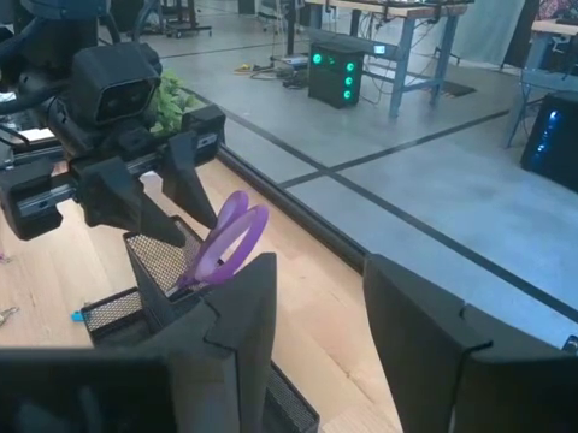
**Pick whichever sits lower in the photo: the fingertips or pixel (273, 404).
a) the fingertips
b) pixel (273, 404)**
b

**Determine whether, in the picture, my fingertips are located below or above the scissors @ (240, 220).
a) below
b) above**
a

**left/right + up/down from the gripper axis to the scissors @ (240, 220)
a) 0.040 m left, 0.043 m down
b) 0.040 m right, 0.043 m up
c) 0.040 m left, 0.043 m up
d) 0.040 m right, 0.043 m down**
a

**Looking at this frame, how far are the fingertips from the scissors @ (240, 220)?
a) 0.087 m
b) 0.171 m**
b

